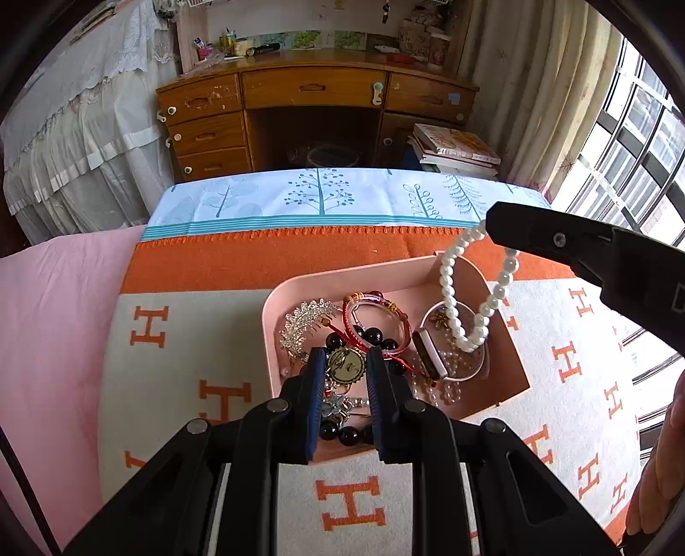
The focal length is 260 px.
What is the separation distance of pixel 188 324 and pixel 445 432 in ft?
0.734

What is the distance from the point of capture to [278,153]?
1105 mm

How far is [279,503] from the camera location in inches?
5.53

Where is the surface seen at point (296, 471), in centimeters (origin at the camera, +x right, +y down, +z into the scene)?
(-3.2, 13.1, 15.6)

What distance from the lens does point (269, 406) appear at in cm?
7.5

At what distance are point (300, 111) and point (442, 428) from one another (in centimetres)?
124.5

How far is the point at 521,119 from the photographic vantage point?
1.692 ft

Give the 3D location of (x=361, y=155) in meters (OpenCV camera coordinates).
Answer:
(0.096, -0.622, 1.097)

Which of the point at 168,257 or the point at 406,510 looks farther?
the point at 168,257

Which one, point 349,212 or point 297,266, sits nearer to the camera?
point 297,266

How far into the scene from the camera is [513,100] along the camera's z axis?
1.738ft

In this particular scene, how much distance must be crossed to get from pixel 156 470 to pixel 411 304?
0.221 meters

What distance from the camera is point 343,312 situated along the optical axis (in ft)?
0.645

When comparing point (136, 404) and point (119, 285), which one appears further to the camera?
point (119, 285)

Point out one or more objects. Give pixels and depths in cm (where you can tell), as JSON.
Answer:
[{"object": "silver comb", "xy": [306, 319], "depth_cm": 20.2}, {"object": "red cord bracelet", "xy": [377, 316]}, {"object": "white pearl necklace", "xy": [471, 294]}, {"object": "pink tray", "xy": [505, 385], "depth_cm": 16.6}, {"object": "gold round pendant", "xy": [346, 366], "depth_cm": 11.9}, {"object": "white bangle", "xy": [453, 347]}]

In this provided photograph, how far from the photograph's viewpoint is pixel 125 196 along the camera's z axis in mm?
821

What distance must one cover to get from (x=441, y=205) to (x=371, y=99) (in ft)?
2.222

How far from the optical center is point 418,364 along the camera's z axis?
0.197 m
